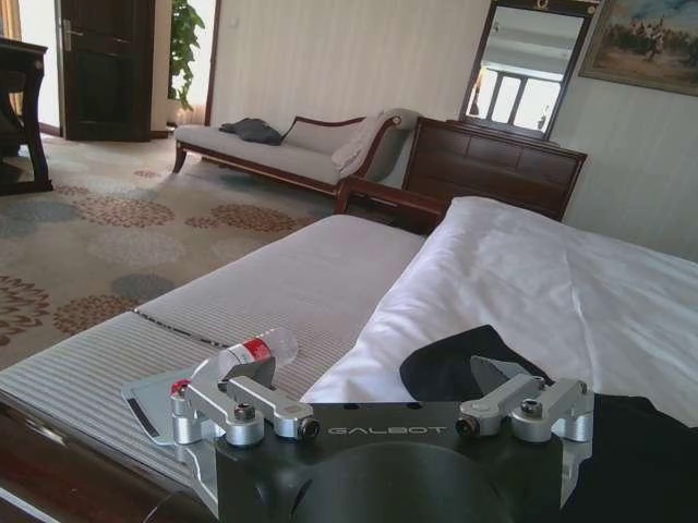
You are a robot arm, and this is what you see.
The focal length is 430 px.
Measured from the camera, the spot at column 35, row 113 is 2.41 metres away.
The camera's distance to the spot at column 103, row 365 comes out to 0.65 metres.
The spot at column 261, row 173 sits 3.35 metres from the camera.
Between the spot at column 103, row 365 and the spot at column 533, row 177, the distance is 2.93 metres.
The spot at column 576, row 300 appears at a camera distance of 0.83 metres.
